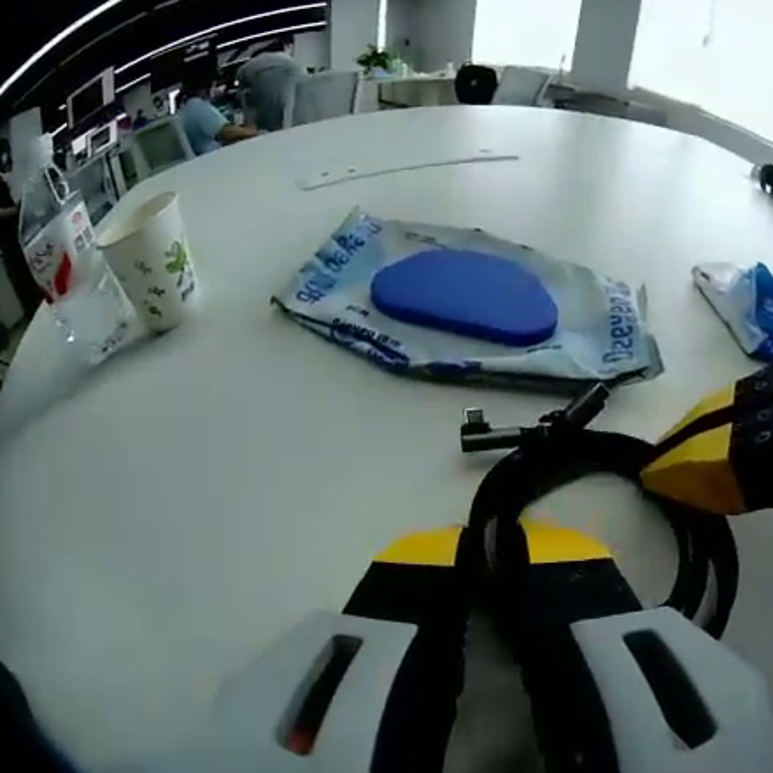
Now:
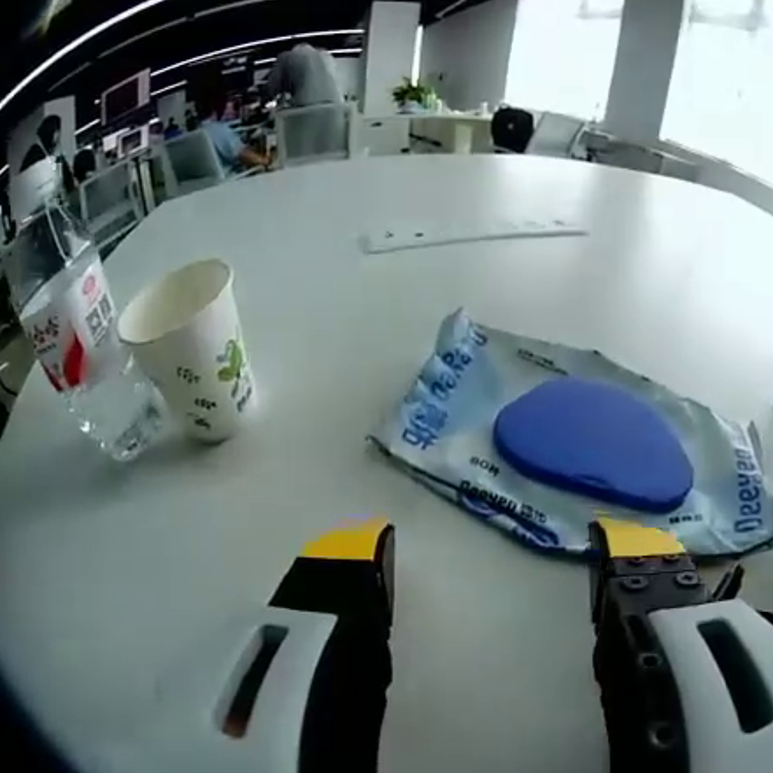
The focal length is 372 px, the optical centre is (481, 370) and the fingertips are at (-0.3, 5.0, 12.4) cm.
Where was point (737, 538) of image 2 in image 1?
[602, 368]
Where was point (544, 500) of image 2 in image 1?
[405, 334]
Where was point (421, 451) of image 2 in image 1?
[310, 305]
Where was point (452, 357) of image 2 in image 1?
[346, 240]
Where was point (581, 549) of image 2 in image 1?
[424, 364]
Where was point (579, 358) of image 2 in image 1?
[460, 235]
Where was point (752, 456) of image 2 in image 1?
[632, 304]
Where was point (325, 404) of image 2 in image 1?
[249, 289]
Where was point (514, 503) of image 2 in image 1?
[373, 332]
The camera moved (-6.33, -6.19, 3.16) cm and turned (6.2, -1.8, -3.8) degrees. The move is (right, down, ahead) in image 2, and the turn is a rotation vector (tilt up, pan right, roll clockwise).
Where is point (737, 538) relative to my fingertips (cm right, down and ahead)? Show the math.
Match in image 1: (602, 368)
Lens distortion: too large to triangulate
Estimated depth ≈ 13.8 cm
Right of the camera ≈ 12.7 cm
Down from the camera ≈ 8.4 cm
Offset = (right, down, depth) - fingertips = (12.7, 8.4, 13.8) - (-0.3, 5.0, 12.4) = (13.0, 3.4, 1.4) cm
Is that point where the fingertips would close? no
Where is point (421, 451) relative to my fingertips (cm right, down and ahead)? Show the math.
Match in image 1: (310, 305)
Lens distortion: too large to triangulate
Estimated depth ≈ 17.5 cm
Right of the camera = (x - centre x) * depth / focal length = (421 - 481) * 17.5 / 372 = -2.8 cm
Down from the camera = (y - centre y) * depth / focal length = (451 - 370) * 17.5 / 372 = 3.8 cm
Offset = (right, down, depth) - fingertips = (-2.8, 3.8, 17.5) - (-0.3, 5.0, 12.4) = (-2.5, -1.2, 5.1) cm
Is that point where the fingertips would close? no
